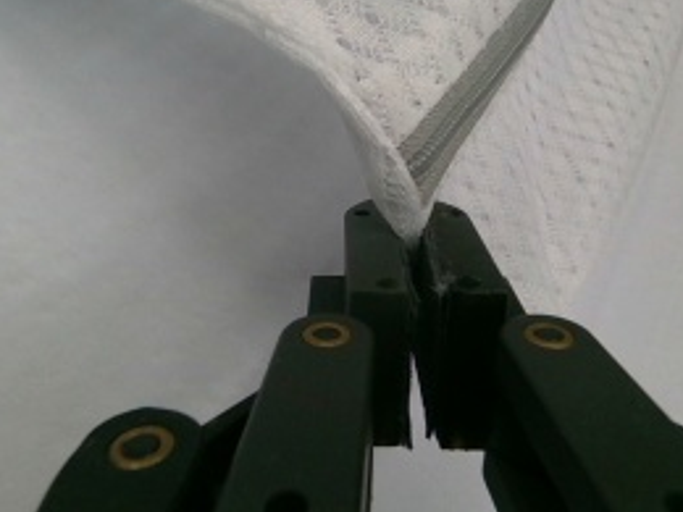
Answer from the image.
(1) Compute the depth difference, point <568, 282> minus point <248, 208>. Tell me briefly.
Solution: About 35 mm.
(2) Out of point <187, 242> and point <652, 80>, which is closer in? Tell me briefly.
Solution: It looks like point <187, 242> is nearer.
(3) Tell me the distance from the viewpoint to point <458, 471>. Tell me briefly.
Solution: I'd say 130 mm.
(4) How far are point <568, 282> and point <203, 353> from each other? Tell me briefly.
Solution: The distance is about 100 mm.
(5) Please tell me the depth of point <663, 74> as seen from the camera. Tell me briefly.
Solution: It's 188 mm away.
(6) Is it more than 300 mm from the camera to point <203, 353>?
Solution: No
